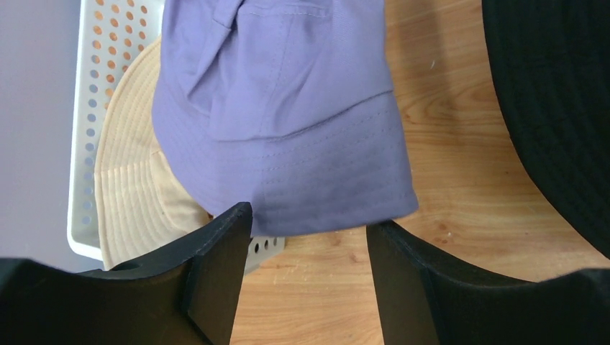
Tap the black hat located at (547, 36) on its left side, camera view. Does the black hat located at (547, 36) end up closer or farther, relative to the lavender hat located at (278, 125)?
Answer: farther
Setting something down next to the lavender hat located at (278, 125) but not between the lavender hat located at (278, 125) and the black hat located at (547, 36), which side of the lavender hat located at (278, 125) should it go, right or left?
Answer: left
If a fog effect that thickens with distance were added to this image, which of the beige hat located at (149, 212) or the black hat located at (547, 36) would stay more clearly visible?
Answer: the black hat
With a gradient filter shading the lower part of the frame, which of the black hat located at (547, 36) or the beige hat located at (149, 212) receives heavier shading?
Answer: the beige hat
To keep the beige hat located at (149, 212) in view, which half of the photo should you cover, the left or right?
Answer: right
